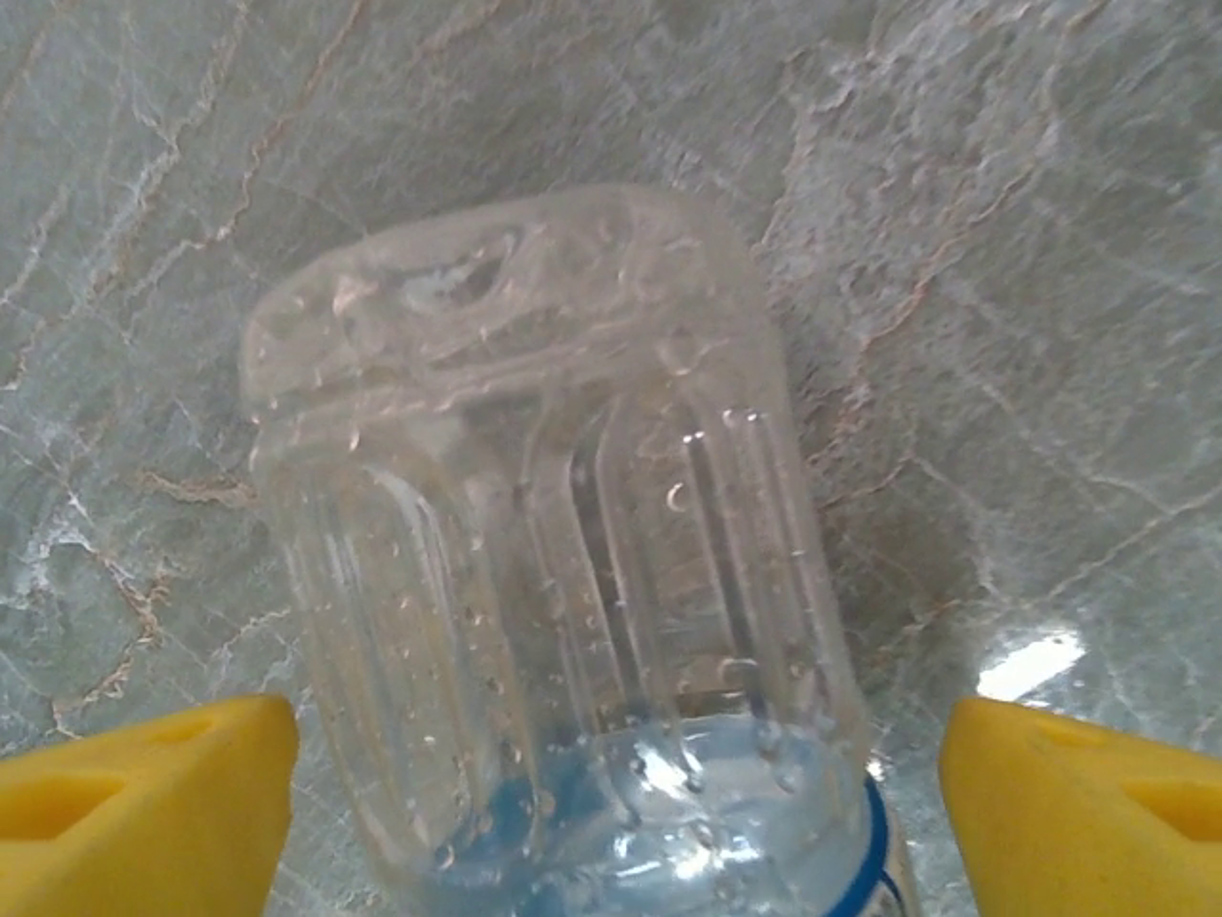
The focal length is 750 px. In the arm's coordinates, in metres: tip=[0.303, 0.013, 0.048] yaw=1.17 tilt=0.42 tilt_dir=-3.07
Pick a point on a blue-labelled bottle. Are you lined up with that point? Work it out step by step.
Blue-labelled bottle: pixel (527, 463)
Going straight down, the gripper lands at: (648, 671)
Error right in the image ≈ -0.020 m
Error up in the image ≈ 0.031 m
Image right, in the arm's axes = (cos(yaw), sin(yaw)) = (cos(1.17), sin(1.17)) = (0.390, 0.921)
Image up, in the arm's axes = (-sin(yaw), cos(yaw)) = (-0.921, 0.390)
Move = error right × image right + error up × image up = -0.020 × (0.390, 0.921) + 0.031 × (-0.921, 0.390) = (-0.036, -0.006) m
New position = tip + move = (0.303, 0.013) + (-0.036, -0.006) = (0.267, 0.007) m
Distance to move = √((-0.036)² + (-0.006)²) = 0.036 m
Lined up (within 0.02 m)? 0.036 ≥ 0.02, so no
